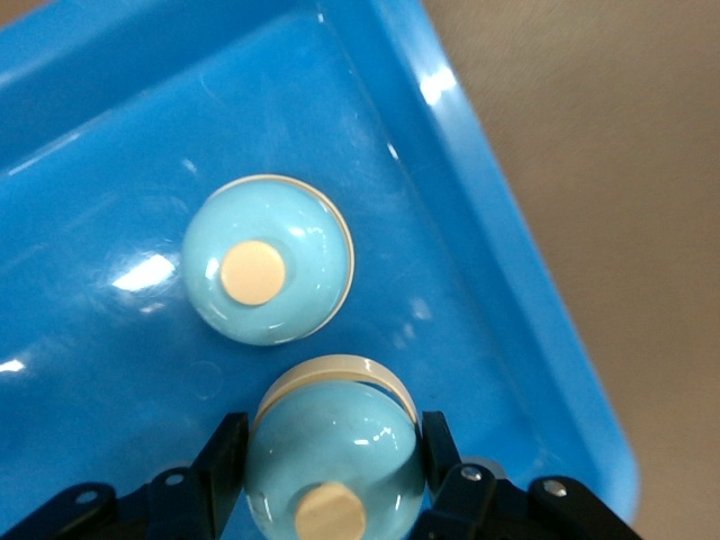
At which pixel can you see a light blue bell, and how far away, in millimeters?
(334, 473), 119 millimeters

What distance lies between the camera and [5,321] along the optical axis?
174 mm

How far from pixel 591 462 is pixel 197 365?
16.0cm

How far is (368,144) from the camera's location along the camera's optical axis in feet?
0.560

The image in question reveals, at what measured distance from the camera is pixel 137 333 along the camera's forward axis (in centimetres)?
17.9

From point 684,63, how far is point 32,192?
0.863 feet

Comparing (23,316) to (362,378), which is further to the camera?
(23,316)

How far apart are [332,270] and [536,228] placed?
0.089 m

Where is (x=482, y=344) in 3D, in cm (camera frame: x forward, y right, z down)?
(18.4, 5.0, 3.1)

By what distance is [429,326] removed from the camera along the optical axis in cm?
18.2

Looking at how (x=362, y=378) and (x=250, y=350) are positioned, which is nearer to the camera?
(x=362, y=378)

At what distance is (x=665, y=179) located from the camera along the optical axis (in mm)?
180

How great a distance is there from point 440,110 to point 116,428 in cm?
18.1

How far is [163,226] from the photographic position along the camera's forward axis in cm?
17.3

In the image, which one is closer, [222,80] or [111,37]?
[111,37]

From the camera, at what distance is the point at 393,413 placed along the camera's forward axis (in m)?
0.130

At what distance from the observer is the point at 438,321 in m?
0.182

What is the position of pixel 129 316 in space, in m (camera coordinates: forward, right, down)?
(0.177, -0.095, 0.018)
